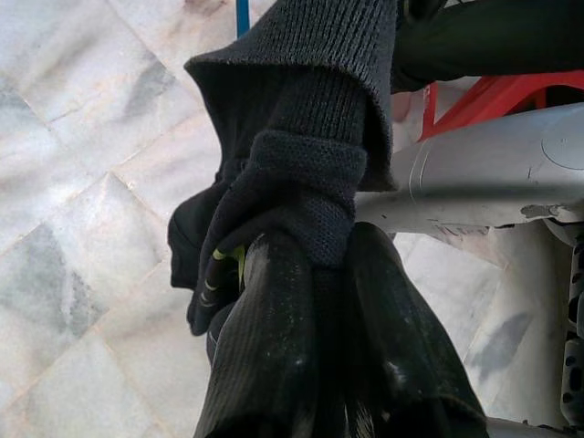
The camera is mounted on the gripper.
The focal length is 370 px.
**Question:** Let me know how far beyond the black garment @ (x=311, y=182) the point at (x=106, y=224) sits along the viewing direction.
**Answer:** 720 millimeters

**Question:** Where along the depth axis is the point at (x=78, y=343), counting from the camera?
**Answer:** 730 millimeters

**Question:** Which is closer: the point at (x=77, y=229), the point at (x=390, y=259)?
**Answer:** the point at (x=390, y=259)

**Question:** closer one? the point at (x=16, y=411) / the point at (x=278, y=92)
**Answer:** the point at (x=278, y=92)

**Question:** What depth would a depth sensor at the camera report for the point at (x=39, y=358)?
**Answer:** 714 millimeters

**Question:** Please estimate how far the point at (x=78, y=343) lies from the point at (x=106, y=224).
**Answer:** 247 millimeters

**Question:** In three-dimensional space, how far apart are the black garment @ (x=311, y=182) and the point at (x=278, y=92)?
**Answer:** 25 millimeters

